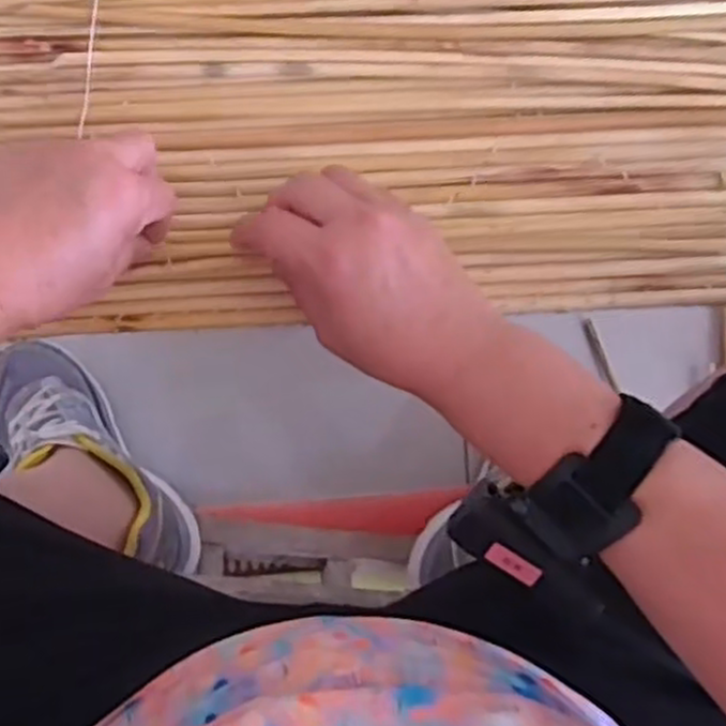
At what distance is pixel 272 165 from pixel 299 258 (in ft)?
0.313

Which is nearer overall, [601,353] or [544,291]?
[544,291]

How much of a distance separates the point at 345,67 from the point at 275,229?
121 millimetres

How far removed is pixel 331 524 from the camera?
0.742m

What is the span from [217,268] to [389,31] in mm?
163

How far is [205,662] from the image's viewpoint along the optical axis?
386 millimetres

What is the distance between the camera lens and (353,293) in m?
0.372

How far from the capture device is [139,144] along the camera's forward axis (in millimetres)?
377

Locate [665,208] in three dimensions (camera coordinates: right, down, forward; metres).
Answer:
(0.164, -0.089, 0.485)

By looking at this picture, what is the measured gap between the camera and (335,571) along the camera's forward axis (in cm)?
74.0

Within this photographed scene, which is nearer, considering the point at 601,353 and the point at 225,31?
the point at 225,31

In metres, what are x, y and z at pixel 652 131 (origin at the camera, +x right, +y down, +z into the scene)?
(0.159, -0.134, 0.486)

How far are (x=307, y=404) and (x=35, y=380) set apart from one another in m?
0.551

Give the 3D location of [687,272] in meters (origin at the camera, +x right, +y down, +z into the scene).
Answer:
(0.177, -0.053, 0.490)

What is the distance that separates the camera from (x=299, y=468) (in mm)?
1194

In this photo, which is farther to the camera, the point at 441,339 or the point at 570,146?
the point at 570,146

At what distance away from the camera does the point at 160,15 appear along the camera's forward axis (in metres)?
0.424

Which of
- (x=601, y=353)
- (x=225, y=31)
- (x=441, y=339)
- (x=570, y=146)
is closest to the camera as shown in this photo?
(x=441, y=339)

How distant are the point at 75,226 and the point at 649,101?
0.335 meters

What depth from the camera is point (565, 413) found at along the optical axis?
1.185ft

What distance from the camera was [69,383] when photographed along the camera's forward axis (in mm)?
673

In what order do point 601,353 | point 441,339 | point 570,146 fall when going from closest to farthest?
point 441,339 → point 570,146 → point 601,353

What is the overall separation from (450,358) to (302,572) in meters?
0.428
